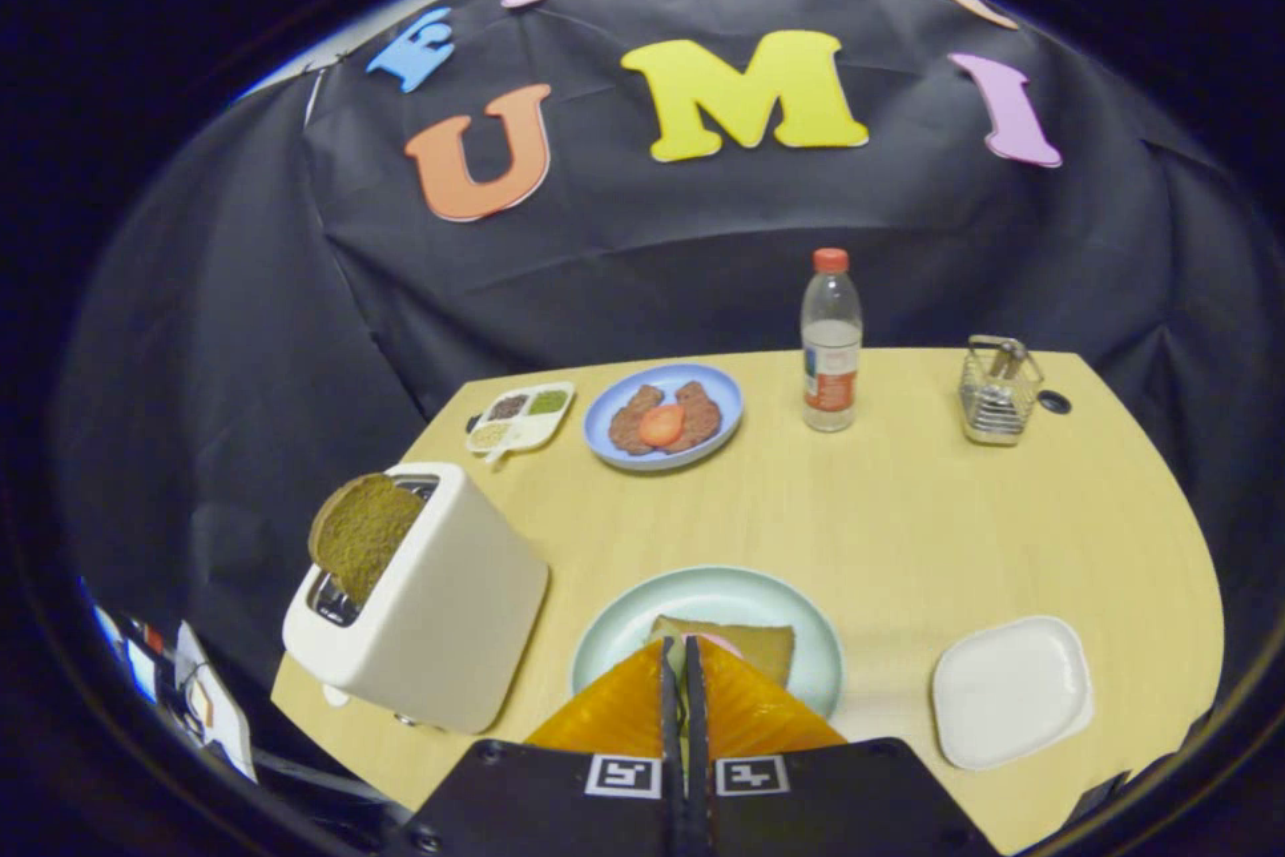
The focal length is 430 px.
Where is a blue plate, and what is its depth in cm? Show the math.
Location: (680, 373)
Edges: (585, 439), (742, 396)
Apparent span = sqrt((742 - 585)^2 + (439 - 396)^2) = 163 px
Physical span ≈ 21.2 cm
Distance = focal length * physical span / apparent span = 430 * 21.2 / 163 = 55.9 cm
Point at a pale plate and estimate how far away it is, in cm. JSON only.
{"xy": [709, 592], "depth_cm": 33.7}
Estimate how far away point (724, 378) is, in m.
0.57
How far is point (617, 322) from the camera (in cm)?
77.9
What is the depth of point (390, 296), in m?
0.71
